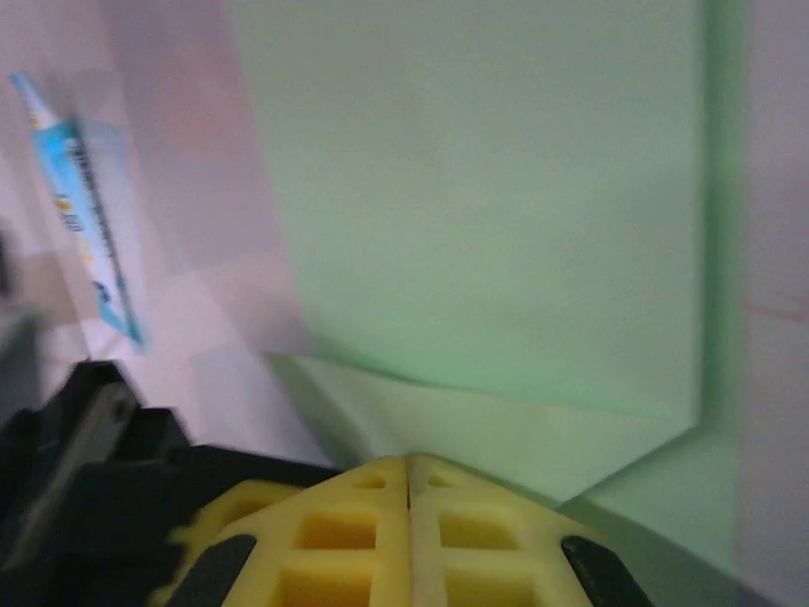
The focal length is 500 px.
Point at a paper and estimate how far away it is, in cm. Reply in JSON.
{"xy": [506, 190], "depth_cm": 7.3}
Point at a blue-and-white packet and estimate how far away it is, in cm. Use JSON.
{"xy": [82, 215], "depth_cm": 28.9}
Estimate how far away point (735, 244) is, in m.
0.053
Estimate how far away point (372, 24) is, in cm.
8.4
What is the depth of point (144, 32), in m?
0.163
